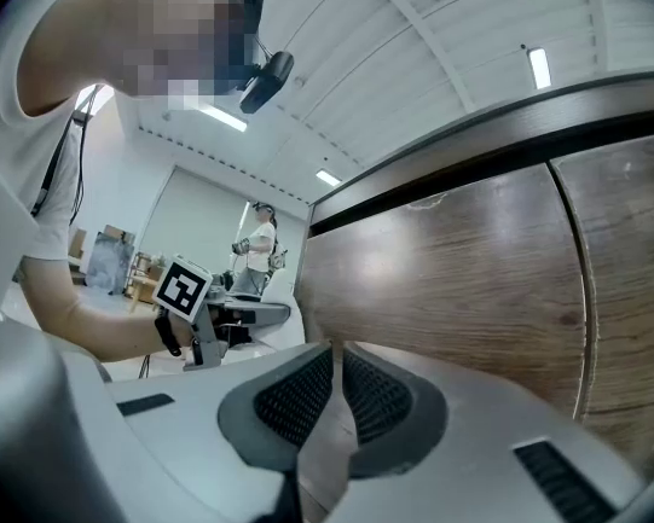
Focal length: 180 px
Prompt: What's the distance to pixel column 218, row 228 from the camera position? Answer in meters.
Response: It's about 3.560 meters away.

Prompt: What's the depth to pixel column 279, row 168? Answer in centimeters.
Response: Somewhere near 331.9 centimeters.

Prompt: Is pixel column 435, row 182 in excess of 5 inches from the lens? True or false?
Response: true

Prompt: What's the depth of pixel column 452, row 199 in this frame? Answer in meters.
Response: It's 0.154 meters away.

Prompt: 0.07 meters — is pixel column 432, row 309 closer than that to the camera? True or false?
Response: false

